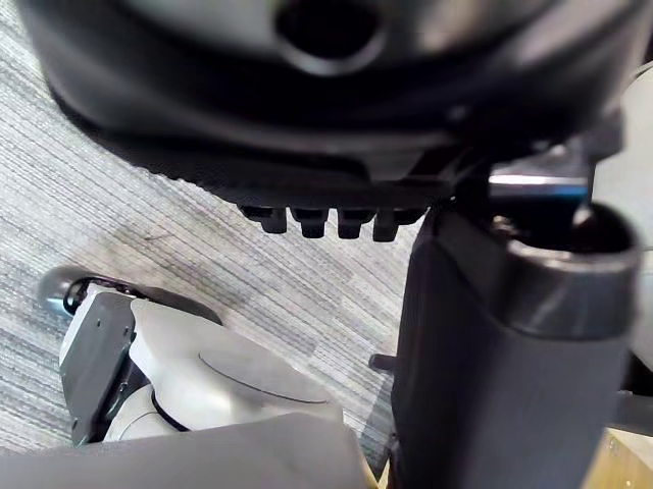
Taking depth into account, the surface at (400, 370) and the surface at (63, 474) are 73 mm apart.
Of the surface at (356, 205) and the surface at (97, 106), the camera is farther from the surface at (356, 205).
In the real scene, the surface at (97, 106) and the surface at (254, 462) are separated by 84 mm, point to point.
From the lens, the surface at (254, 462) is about 79 mm away.
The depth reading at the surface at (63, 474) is 61 mm.
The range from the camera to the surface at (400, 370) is 64 mm.
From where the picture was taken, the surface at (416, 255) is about 64 mm away.
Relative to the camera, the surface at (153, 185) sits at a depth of 393 mm.
